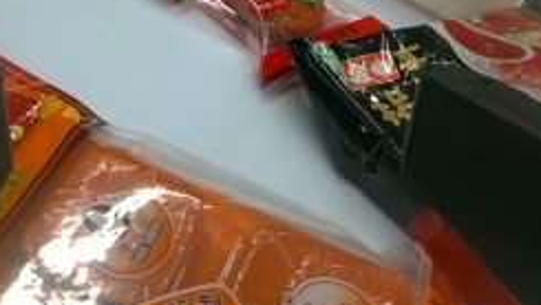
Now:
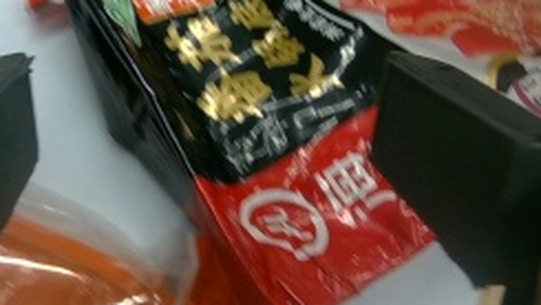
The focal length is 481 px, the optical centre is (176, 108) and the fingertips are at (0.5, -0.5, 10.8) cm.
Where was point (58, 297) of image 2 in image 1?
[353, 272]
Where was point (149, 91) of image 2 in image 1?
[386, 137]
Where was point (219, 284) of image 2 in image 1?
[443, 281]
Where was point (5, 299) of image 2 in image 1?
[320, 270]
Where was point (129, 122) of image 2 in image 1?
[362, 161]
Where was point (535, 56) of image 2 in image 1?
out of view
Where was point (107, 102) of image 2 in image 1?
[335, 147]
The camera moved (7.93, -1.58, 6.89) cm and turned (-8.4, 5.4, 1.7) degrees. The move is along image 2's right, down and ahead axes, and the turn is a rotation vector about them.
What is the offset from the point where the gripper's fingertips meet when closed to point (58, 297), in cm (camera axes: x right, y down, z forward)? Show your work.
Match in image 1: (353, 272)
Lens distortion: small
Corrected for the turn = (353, 272) rotated by (8.4, -5.4, -1.7) degrees = (301, 189)
Disparity in x = 301 − 58 = 243 px
Pixels from centre = 301 − 176 = 125 px
Depth = (focal length × move right − pixels from centre × move ahead) ÷ disparity = (481 × 7.93 − 125 × 6.89) ÷ 243 = (3814.33 − 861.25) ÷ 243 = 2953.08 ÷ 243 = 12.2 cm
Right of the camera = (x − centre x) × depth ÷ focal length = (58 − 176) × 12.2 ÷ 481 = -3.0 cm
Down from the camera = (y − centre y) × depth ÷ focal length = (297 − 108) × 12.2 ÷ 481 = 4.8 cm
From the fingertips = (right, down, depth) − fingertips = (-3.0, 4.8, 12.2) − (0.5, -0.5, 10.8) = (-3.5, 5.3, 1.4) cm
Between the fingers? no
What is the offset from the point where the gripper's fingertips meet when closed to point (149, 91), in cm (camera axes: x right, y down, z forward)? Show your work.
Match in image 1: (386, 137)
Lens distortion: small
Corrected for the turn = (386, 137) rotated by (8.4, -5.4, -1.7) degrees = (334, 61)
Disparity in x = 334 − 149 = 185 px
Pixels from centre = 334 − 176 = 158 px
Depth = (focal length × move right − pixels from centre × move ahead) ÷ disparity = (481 × 7.93 − 158 × 6.89) ÷ 185 = (3814.33 − 1088.62) ÷ 185 = 2725.71 ÷ 185 = 14.7 cm
Right of the camera = (x − centre x) × depth ÷ focal length = (149 − 176) × 14.7 ÷ 481 = -0.8 cm
Down from the camera = (y − centre y) × depth ÷ focal length = (91 − 108) × 14.7 ÷ 481 = -0.5 cm
From the fingertips = (right, down, depth) − fingertips = (-0.8, -0.5, 14.7) − (0.5, -0.5, 10.8) = (-1.3, 0.0, 3.9) cm
Between the fingers? no
